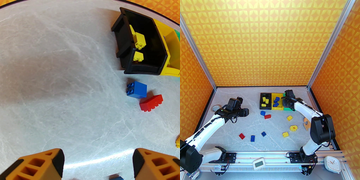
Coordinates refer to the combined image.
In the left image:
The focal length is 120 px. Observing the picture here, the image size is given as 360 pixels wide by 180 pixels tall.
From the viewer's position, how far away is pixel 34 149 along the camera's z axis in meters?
0.209

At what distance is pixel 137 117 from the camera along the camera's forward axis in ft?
0.916

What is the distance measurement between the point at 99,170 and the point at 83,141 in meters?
0.088

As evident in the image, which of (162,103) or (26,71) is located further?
(162,103)

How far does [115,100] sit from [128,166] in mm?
183

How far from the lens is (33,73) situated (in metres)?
0.242

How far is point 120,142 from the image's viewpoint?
0.843 feet

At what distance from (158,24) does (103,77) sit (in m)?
0.265

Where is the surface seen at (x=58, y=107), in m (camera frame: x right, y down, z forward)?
(-0.066, 0.036, 0.241)

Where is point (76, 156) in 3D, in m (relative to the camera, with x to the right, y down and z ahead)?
(-0.030, 0.145, 0.228)

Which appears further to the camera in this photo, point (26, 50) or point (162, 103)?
point (162, 103)

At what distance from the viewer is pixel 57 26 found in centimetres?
27.7

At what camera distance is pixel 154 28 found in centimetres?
26.7

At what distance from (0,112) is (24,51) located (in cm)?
15.6

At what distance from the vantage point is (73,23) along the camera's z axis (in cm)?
28.9

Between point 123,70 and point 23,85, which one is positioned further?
point 123,70

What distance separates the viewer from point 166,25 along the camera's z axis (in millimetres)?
291

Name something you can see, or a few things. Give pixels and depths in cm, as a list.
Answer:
- blue square brick (137,90): 25.8 cm
- red oblong brick (151,102): 26.2 cm
